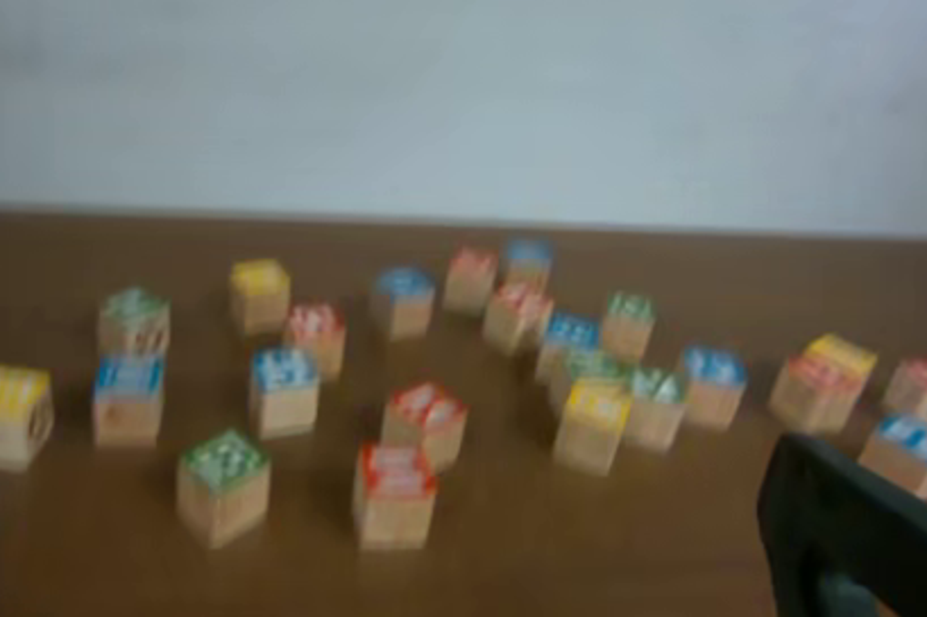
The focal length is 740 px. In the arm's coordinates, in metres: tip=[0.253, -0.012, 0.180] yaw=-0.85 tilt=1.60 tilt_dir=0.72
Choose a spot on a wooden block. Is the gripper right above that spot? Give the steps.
Wooden block: pixel (7, 416)
Where the gripper would land: below the picture
Gap right in the picture ≈ -0.143 m
Gap up in the picture ≈ 0.200 m
Picture right, in the arm's axes = (cos(yaw), sin(yaw)) = (cos(-0.85), sin(-0.85)) = (0.660, -0.751)
Picture up, in the arm's axes = (-sin(yaw), cos(yaw)) = (0.751, 0.660)
Move = gap right * picture right + gap up * picture up = -0.143 * (0.660, -0.751) + 0.200 * (0.751, 0.660) = (0.056, 0.239) m
Target = tip + move = (0.253, -0.012) + (0.056, 0.239) = (0.309, 0.227) m
Distance to move = sqrt(0.056^2 + 0.239^2) = 0.245 m
Lined up (within 0.02 m)? 0.245 >= 0.02, so no
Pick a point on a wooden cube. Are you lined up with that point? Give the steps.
Wooden cube: pixel (225, 468)
Where the gripper would land: below the picture
Gap right in the picture ≈ -0.040 m
Gap up in the picture ≈ 0.177 m
Picture right, in the arm's axes = (cos(yaw), sin(yaw)) = (cos(-0.85), sin(-0.85)) = (0.660, -0.751)
Picture up, in the arm's axes = (-sin(yaw), cos(yaw)) = (0.751, 0.660)
Move = gap right * picture right + gap up * picture up = -0.040 * (0.660, -0.751) + 0.177 * (0.751, 0.660) = (0.107, 0.147) m
Target = tip + move = (0.253, -0.012) + (0.107, 0.147) = (0.360, 0.135) m
Distance to move = sqrt(0.107^2 + 0.147^2) = 0.182 m
Lined up (within 0.02 m)? 0.182 >= 0.02, so no
